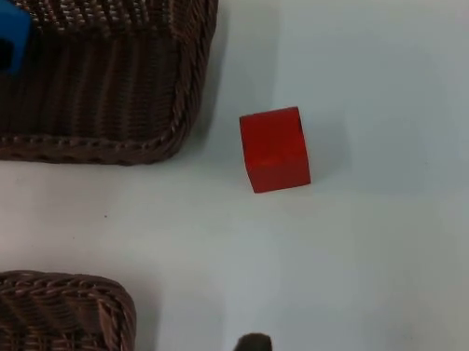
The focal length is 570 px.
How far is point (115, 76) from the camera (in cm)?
52.9
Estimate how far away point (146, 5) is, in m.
0.525
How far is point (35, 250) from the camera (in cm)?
48.0
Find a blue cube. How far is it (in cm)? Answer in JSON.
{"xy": [15, 20], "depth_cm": 45.4}
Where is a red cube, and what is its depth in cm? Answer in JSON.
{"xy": [276, 160], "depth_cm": 44.1}
